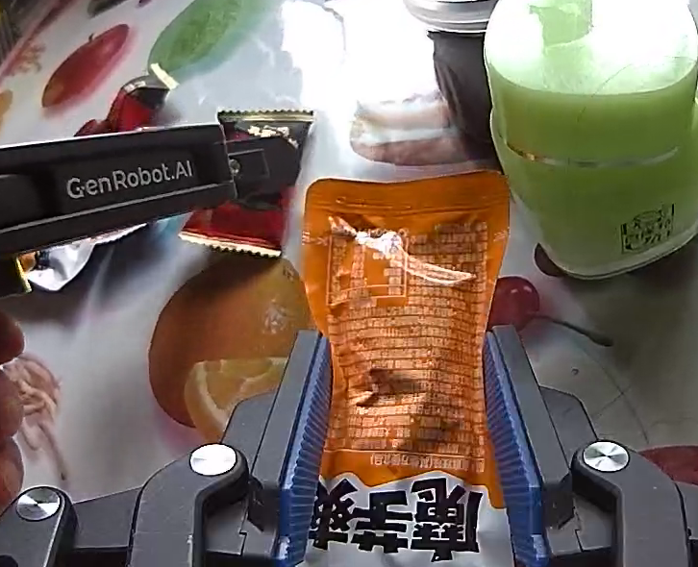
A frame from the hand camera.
<question>Give me the depth of the spot at pixel (258,235). In millimeters, please.</question>
<answer>202</answer>
<question>how far away is the dark jar at (461,77) from the camera in this shot
In millimeters, please.</question>
<answer>171</answer>
<question>Which one's nearer, the spot at pixel (530,101) or the spot at pixel (522,487)?</question>
<answer>spot at pixel (522,487)</answer>
<question>The spot at pixel (250,418): more than 42 millimeters from the lens or not? (yes/no)</question>
<answer>yes</answer>
<question>is the spot at pixel (599,347) nearer to camera compared to the spot at pixel (89,479)
(yes/no)</question>
<answer>yes</answer>
<question>What is the direct line distance between the spot at pixel (258,235) and the dark jar at (461,77), in millimeters?</question>
<answer>86</answer>
